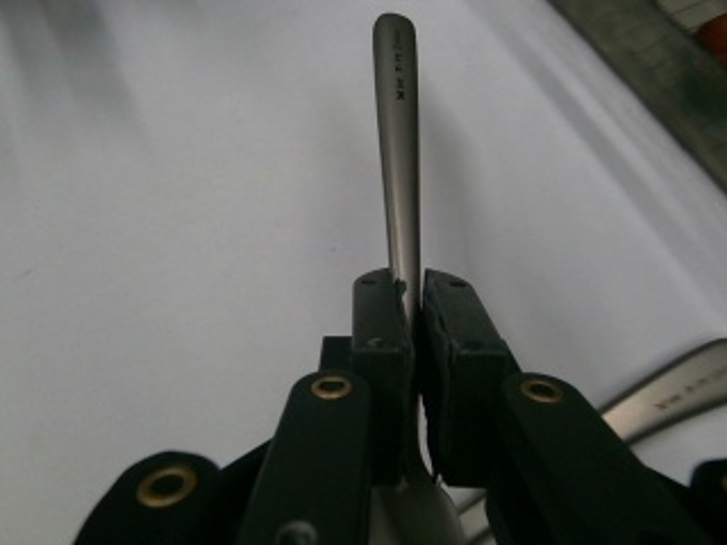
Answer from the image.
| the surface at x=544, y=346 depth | 15.5 centimetres |
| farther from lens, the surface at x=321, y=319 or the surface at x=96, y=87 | the surface at x=96, y=87 |
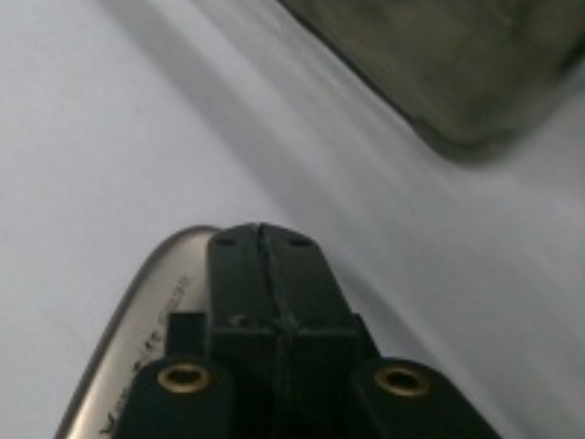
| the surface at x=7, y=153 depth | 12.0 centimetres |
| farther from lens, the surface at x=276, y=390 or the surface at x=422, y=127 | the surface at x=422, y=127 |
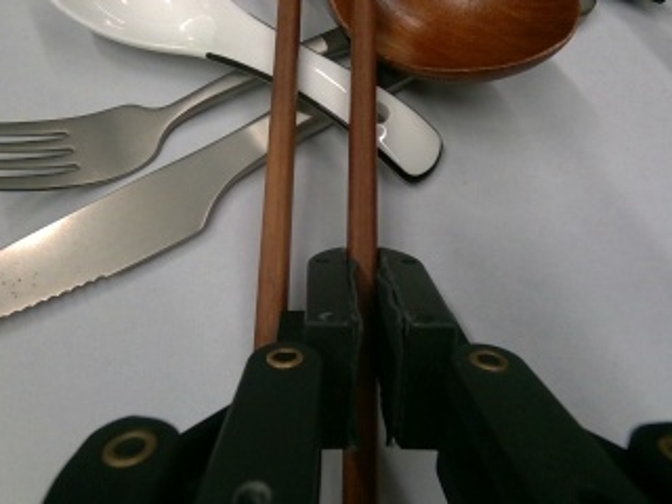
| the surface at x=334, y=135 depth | 13.0 centimetres |
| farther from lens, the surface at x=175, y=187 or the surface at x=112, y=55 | the surface at x=112, y=55 |
